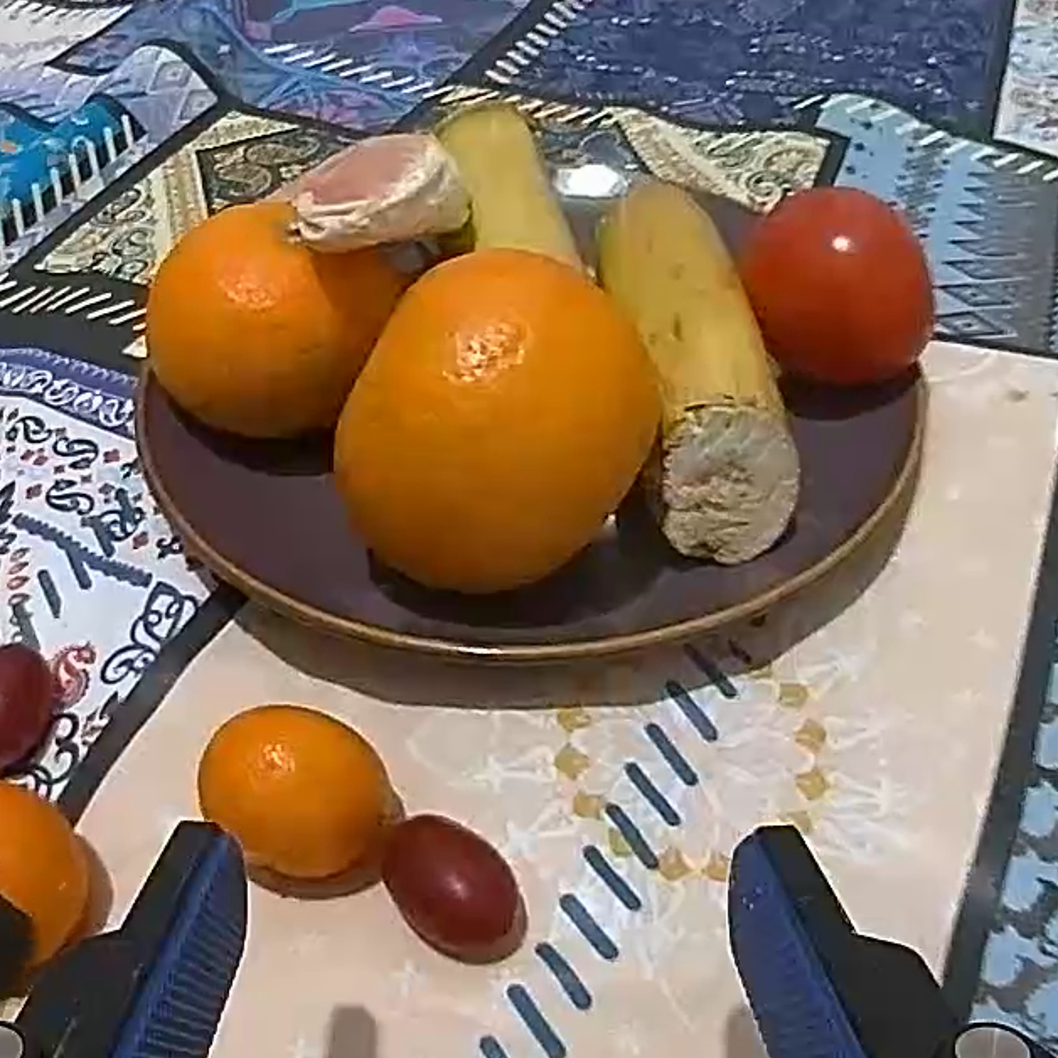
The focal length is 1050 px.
- width across the grape seen at <454, 885>: 2cm.
- farther from viewpoint the grape seen at <454, 885> vs the plate seen at <243, 511>: The plate.
- est. distance the grape seen at <454, 885> to the plate seen at <243, 511>: 10cm.
- longest side of the grape seen at <454, 885>: 3cm.
